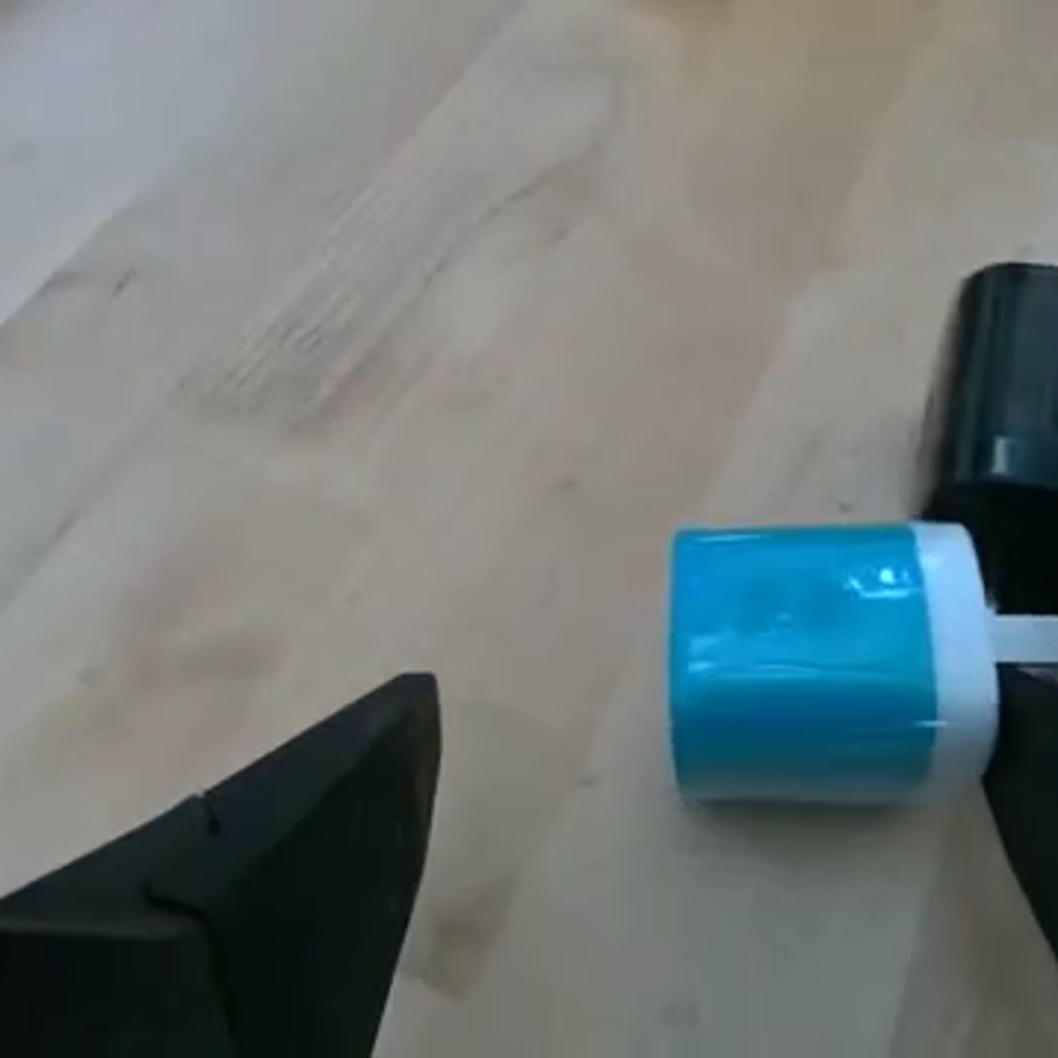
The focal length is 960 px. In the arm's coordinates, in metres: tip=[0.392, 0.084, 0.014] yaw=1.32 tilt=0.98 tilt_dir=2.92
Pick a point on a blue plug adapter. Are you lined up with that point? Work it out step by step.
Blue plug adapter: pixel (823, 660)
Where the gripper would land if lowered straight down: (702, 703)
Offset right in the picture ≈ 0.012 m
Offset up in the picture ≈ 0.001 m
Picture right, in the arm's axes = (cos(yaw), sin(yaw)) = (cos(1.32), sin(1.32)) = (0.248, 0.969)
Picture up, in the arm's axes = (-sin(yaw), cos(yaw)) = (-0.969, 0.248)
Move = offset right · picture right + offset up · picture up = 0.012 · (0.248, 0.969) + 0.001 · (-0.969, 0.248) = (0.002, 0.012) m
New position = tip + move = (0.392, 0.084) + (0.002, 0.012) = (0.394, 0.096) m
Length of the move = √(0.002² + 0.012²) = 0.012 m
Lined up (within 0.02 m)? 0.012 < 0.02, so yes
